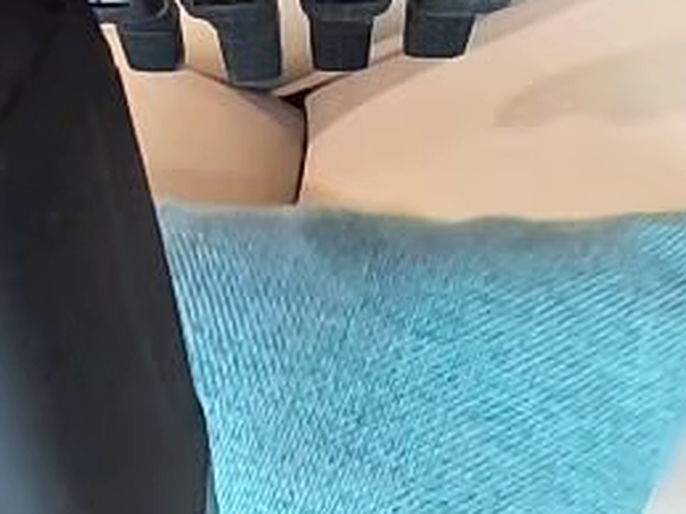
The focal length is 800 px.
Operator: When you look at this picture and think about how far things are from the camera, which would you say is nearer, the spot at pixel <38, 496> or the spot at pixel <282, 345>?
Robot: the spot at pixel <38, 496>
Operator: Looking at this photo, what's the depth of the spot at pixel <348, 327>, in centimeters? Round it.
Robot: 18 centimeters
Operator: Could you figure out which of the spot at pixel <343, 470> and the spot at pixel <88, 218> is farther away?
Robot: the spot at pixel <343, 470>
